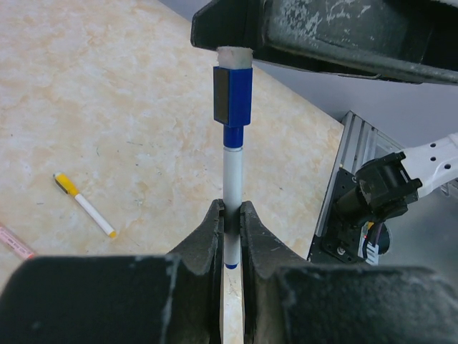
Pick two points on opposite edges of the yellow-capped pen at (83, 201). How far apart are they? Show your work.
Physical span ≈ 11.6 cm
Opposite edges: (55, 173), (116, 234)
Span in the image = √((116 - 55)² + (234 - 173)²) = 86 px
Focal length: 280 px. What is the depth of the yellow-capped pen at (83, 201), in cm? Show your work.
Depth = focal length · physical span / span in the image = 280 · 11.6 / 86 = 37.8 cm
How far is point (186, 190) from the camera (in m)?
0.431
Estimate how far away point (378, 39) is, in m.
0.091
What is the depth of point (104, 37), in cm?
53.1
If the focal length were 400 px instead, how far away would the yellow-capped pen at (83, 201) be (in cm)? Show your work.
Depth = focal length · physical span / span in the image = 400 · 11.6 / 86 = 54.0 cm
